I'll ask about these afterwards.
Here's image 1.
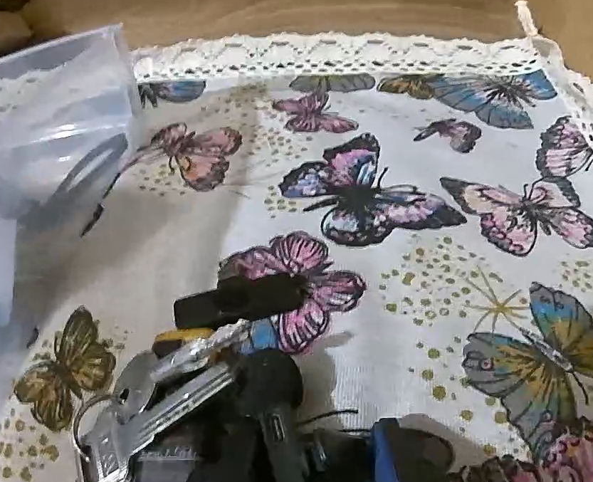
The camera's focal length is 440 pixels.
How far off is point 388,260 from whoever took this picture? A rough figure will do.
around 0.17 m
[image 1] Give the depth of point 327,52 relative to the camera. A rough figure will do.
around 0.29 m
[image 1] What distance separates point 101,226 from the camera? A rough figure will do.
around 0.19 m
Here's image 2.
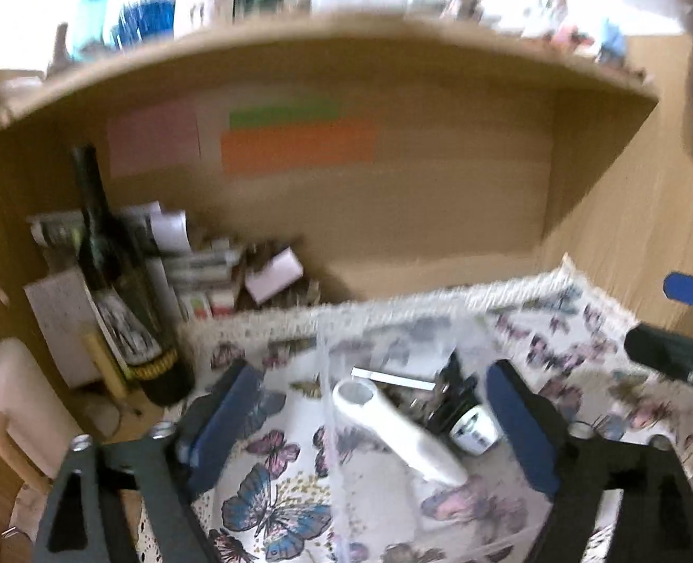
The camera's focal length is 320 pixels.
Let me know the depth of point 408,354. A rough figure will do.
around 0.38 m
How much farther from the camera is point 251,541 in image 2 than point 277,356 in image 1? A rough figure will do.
0.05 m
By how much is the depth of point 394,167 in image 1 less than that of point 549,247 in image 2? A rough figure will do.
0.28 m
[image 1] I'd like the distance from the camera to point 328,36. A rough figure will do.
around 0.28 m
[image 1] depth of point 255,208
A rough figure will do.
around 0.19 m
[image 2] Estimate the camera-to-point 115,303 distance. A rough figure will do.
around 0.25 m
